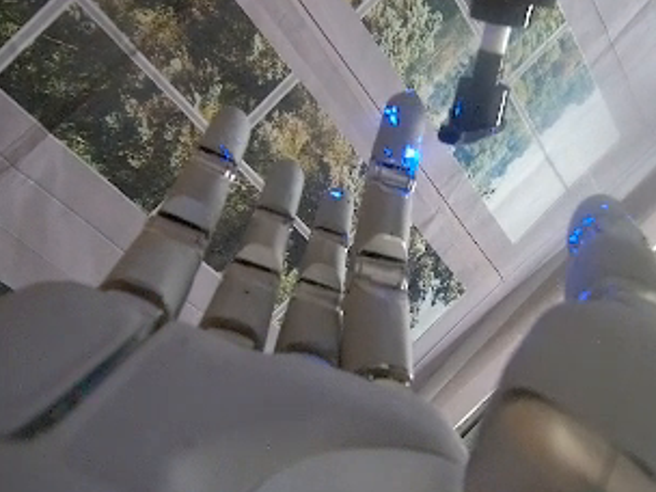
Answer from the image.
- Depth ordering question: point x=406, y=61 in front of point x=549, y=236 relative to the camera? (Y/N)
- Y
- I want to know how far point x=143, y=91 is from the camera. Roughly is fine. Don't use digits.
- fifty-five centimetres
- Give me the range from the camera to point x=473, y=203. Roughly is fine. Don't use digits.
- sixty-nine centimetres
